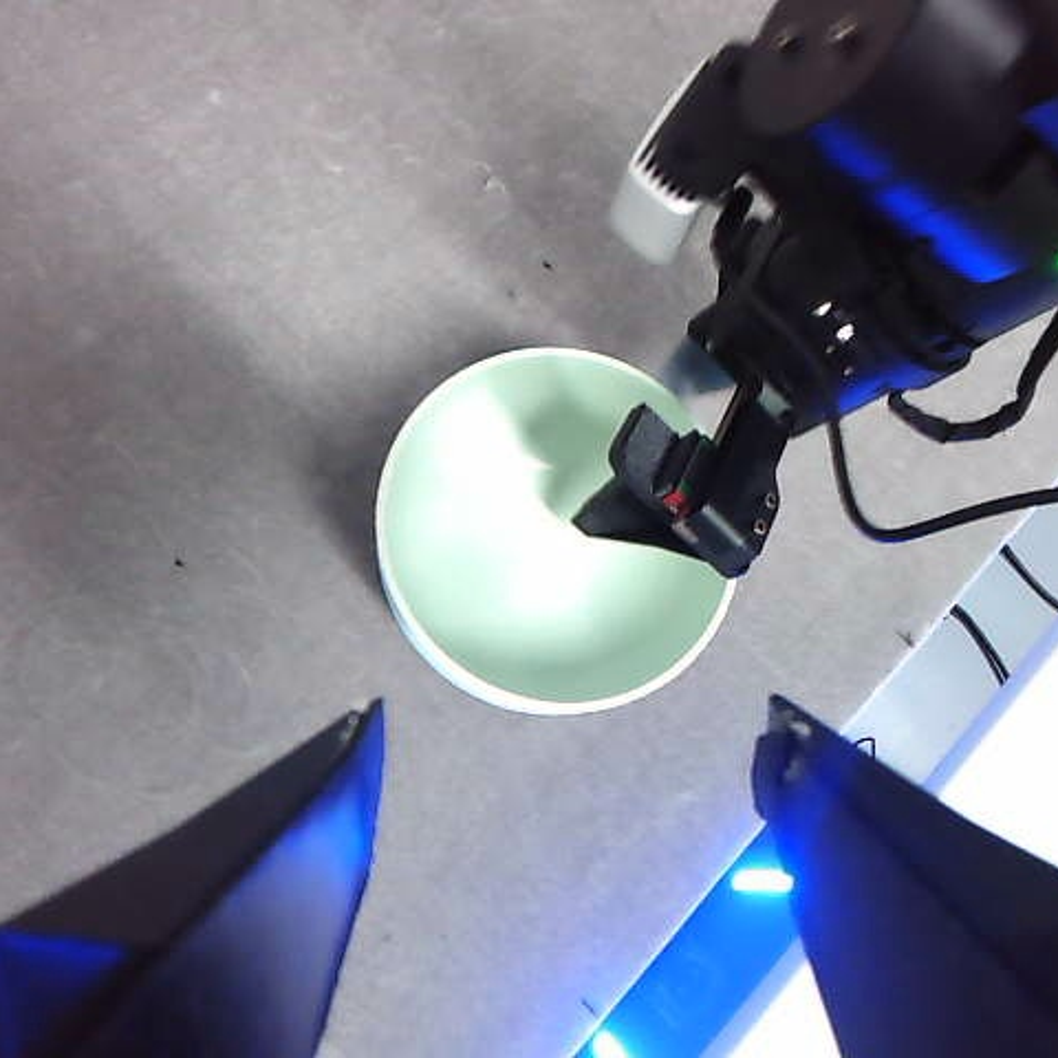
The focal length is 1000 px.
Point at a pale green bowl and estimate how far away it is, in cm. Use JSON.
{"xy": [545, 618], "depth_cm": 42.6}
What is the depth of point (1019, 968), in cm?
7.1
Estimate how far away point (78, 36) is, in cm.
45.8
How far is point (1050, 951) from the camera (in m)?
0.068
